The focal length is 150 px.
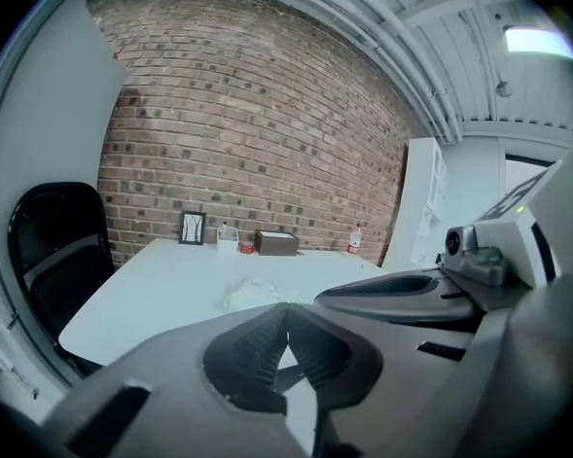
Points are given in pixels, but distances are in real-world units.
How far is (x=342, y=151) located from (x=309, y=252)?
686 millimetres

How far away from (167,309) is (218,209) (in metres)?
0.495

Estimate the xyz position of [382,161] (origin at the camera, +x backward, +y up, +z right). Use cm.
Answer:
(-104.3, 56.5, 80.4)

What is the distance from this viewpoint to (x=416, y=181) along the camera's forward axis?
40.96 inches

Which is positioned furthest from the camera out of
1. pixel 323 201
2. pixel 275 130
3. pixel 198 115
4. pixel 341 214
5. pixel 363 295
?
pixel 341 214

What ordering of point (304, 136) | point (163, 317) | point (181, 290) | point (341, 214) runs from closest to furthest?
point (163, 317) → point (181, 290) → point (304, 136) → point (341, 214)

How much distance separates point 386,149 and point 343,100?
572mm

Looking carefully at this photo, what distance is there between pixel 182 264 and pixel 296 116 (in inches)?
34.64

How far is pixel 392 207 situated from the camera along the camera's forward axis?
123.6 cm

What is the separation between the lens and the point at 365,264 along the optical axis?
32.15 inches

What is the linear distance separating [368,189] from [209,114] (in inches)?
44.23

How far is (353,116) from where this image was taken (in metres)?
0.831

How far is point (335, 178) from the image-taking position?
2.895ft

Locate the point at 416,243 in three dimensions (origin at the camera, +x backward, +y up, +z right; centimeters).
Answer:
(-102.8, -12.3, 113.2)

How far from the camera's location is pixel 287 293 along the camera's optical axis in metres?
0.330

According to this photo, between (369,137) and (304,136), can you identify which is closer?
(304,136)

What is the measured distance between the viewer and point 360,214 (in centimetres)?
105.6

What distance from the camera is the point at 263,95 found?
592mm

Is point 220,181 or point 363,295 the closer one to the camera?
point 363,295

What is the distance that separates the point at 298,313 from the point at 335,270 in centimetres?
63.0

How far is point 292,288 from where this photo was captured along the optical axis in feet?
1.515

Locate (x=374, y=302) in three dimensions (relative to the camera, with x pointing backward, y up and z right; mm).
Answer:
(-76, -45, 53)
